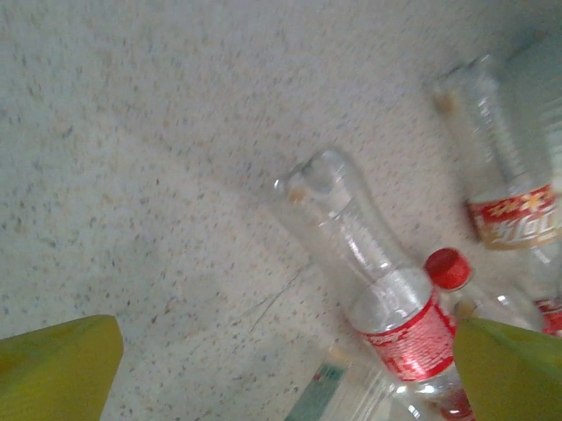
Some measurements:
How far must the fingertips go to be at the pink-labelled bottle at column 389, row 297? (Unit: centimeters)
14.8 centimeters.
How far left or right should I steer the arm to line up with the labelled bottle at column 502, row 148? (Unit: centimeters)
Right by 18.2 centimeters.
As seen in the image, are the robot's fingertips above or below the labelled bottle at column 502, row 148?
Below.
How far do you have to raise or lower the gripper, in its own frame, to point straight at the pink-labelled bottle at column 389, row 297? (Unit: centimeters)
Down by 7.9 centimeters.
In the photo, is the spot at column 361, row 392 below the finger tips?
Yes.
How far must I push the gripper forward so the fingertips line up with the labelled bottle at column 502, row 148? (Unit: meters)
0.215 meters.
